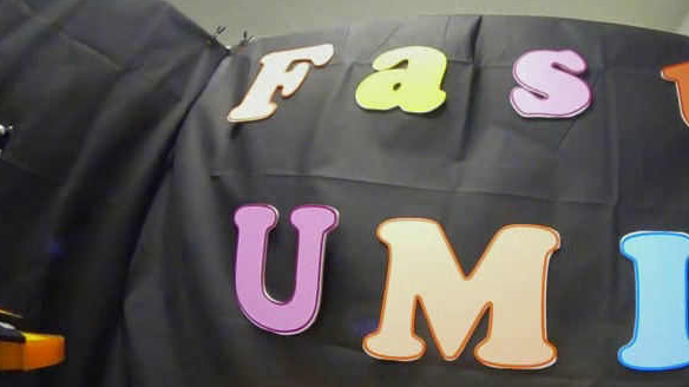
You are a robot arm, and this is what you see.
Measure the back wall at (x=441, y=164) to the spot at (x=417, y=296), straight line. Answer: 31.9 centimetres
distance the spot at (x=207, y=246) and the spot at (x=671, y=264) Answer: 105.3 centimetres
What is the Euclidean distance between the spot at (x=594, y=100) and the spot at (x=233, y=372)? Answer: 111.8 centimetres
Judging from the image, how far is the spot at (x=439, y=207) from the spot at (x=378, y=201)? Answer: 12.9 centimetres
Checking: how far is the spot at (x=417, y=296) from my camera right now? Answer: 68.5 centimetres
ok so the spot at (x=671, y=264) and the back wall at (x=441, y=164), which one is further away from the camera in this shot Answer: The back wall at (x=441, y=164)
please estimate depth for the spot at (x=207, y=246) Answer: 91.4 centimetres
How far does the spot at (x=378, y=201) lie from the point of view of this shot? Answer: 78.6 centimetres
